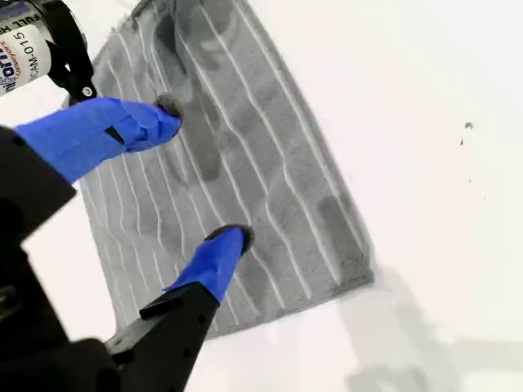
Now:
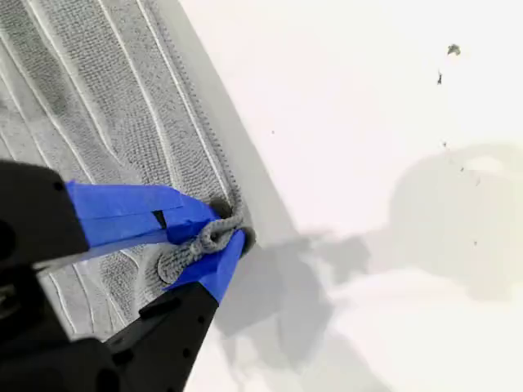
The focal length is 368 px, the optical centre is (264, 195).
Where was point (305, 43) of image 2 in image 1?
[398, 145]
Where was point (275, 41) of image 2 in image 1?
[377, 143]
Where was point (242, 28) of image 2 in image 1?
[355, 135]
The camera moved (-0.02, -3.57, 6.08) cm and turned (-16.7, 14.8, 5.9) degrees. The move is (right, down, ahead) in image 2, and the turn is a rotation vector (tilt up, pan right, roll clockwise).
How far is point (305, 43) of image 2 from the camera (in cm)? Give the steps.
Match in image 1: (398, 145)
Lens distortion: small
Without the rotation = (398, 145) rotated by (16.7, -14.8, -5.9) degrees = (293, 24)
Shift in y = 24 - 43 = -19 px
Pixels from centre = 24 - 195 = -171 px
Depth = (focal length · move down - pixels from centre · move ahead) / shift = (368 · (-3.57) - (-171) · 6.08) / (-19) = (-1313.76 - (-1039.68)) / (-19) = -274.08 / (-19) = 14.4 cm
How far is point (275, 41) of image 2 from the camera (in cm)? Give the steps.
Match in image 1: (377, 143)
Lens distortion: small
Without the rotation = (377, 143) rotated by (16.7, -14.8, -5.9) degrees = (272, 23)
Shift in y = 23 - 41 = -18 px
Pixels from centre = 23 - 195 = -172 px
Depth = (focal length · move down - pixels from centre · move ahead) / shift = (368 · (-3.57) - (-172) · 6.08) / (-18) = (-1313.76 - (-1045.76)) / (-18) = -268 / (-18) = 14.9 cm
